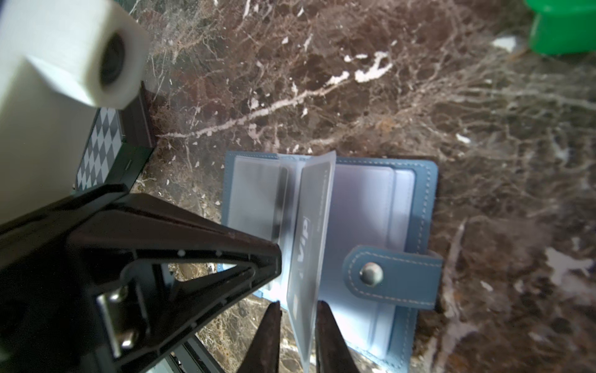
the slate-blue card holder seen at x=416, y=206 forward offset from the gripper tips along the approach axis (centimetres): 2.7
the slate-blue card holder seen at x=416, y=206 left/right of gripper: right
